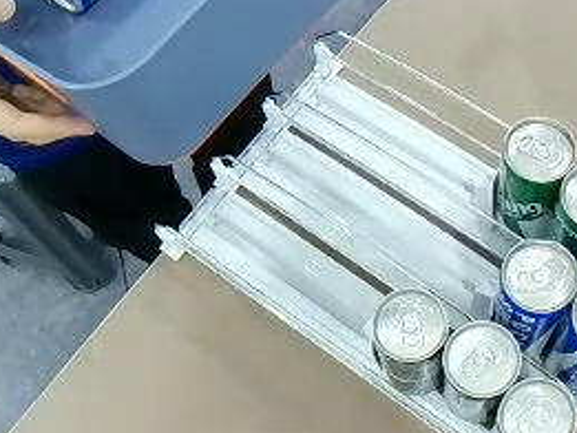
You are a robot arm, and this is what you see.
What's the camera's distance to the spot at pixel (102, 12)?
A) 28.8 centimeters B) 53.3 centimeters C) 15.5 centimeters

B

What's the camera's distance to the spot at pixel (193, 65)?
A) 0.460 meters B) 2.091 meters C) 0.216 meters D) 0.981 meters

A

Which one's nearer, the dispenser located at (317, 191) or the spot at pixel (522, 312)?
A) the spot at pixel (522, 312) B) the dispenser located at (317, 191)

A

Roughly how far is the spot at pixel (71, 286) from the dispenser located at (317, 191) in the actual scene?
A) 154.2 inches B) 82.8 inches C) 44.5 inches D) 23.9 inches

C

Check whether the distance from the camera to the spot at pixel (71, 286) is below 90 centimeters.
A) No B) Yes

A

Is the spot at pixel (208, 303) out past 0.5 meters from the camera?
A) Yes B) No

A

